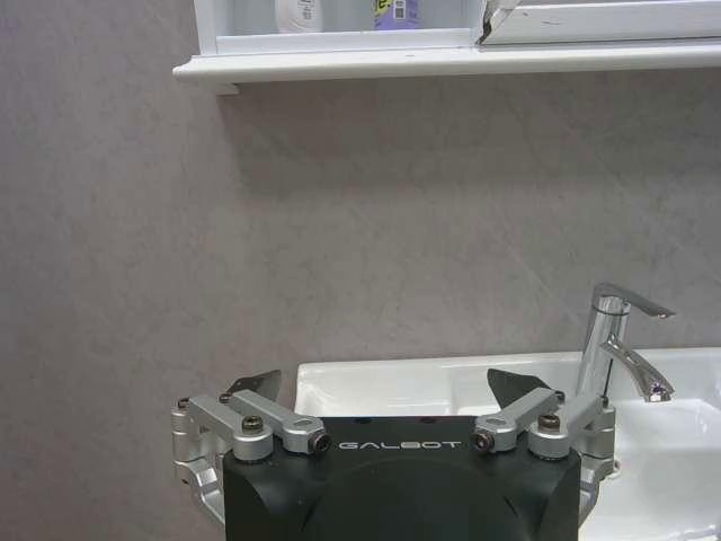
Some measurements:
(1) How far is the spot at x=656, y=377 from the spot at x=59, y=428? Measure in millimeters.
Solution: 814 mm
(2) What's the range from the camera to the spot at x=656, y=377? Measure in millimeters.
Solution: 470 mm
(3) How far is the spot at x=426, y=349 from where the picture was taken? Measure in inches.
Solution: 25.2 in
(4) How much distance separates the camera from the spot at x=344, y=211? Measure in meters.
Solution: 0.580 m
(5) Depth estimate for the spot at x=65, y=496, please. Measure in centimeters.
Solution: 71.4 cm
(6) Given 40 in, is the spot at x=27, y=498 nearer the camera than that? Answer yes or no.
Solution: yes
